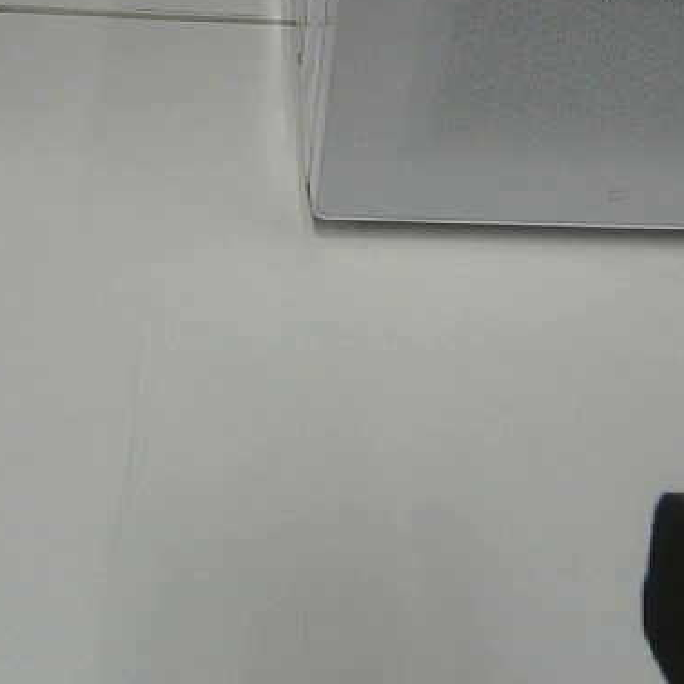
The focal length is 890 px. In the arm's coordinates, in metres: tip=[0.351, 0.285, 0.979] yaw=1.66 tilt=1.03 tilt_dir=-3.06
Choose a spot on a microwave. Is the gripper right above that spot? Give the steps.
Microwave: pixel (596, 93)
Spot straight below the gripper: below the image
Error right in the image ≈ 0.163 m
Error up in the image ≈ 0.341 m
Image right, in the arm's axes = (cos(yaw), sin(yaw)) = (cos(1.66), sin(1.66)) = (-0.089, 0.996)
Image up, in the arm's axes = (-sin(yaw), cos(yaw)) = (-0.996, -0.089)
Move = error right × image right + error up × image up = 0.163 × (-0.089, 0.996) + 0.341 × (-0.996, -0.089) = (-0.354, 0.132) m
New position = tip + move = (0.351, 0.285) + (-0.354, 0.132) = (-0.003, 0.417) m
Distance to move = √((-0.354)² + 0.132²) = 0.378 m
Lined up (within 0.02 m)? 0.378 ≥ 0.02, so no
